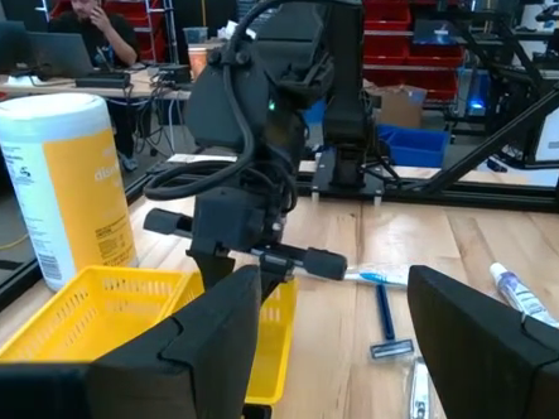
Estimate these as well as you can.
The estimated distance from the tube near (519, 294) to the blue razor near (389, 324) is 154 millimeters.
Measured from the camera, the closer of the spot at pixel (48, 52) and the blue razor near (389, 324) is the blue razor near (389, 324).
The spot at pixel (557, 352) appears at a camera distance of 58 millimeters.
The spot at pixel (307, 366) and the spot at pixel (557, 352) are 345 millimeters apart.
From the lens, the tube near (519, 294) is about 434 millimeters away.
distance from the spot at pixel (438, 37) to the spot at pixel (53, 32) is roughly 3290 millimeters
